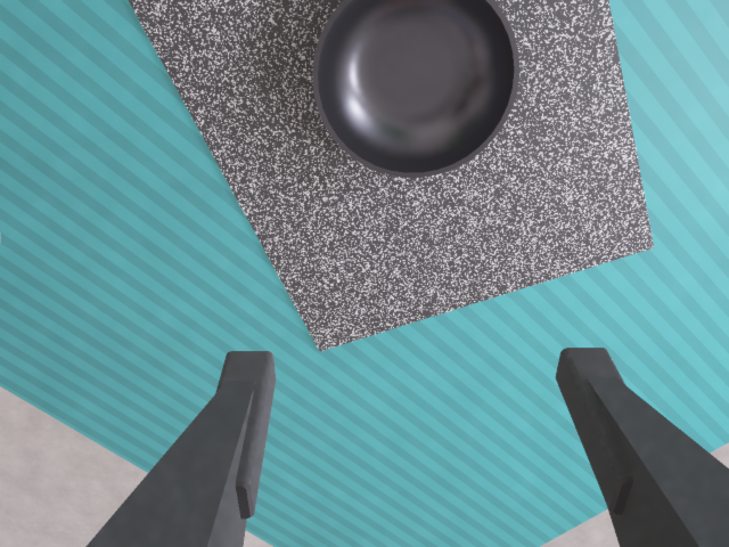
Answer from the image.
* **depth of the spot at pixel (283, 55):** 36 centimetres
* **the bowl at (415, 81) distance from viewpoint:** 37 centimetres
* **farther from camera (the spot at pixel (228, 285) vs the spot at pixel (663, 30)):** the spot at pixel (228, 285)
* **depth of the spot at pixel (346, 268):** 44 centimetres
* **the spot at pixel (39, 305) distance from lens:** 46 centimetres
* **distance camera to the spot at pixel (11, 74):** 37 centimetres
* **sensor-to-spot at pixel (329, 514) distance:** 58 centimetres
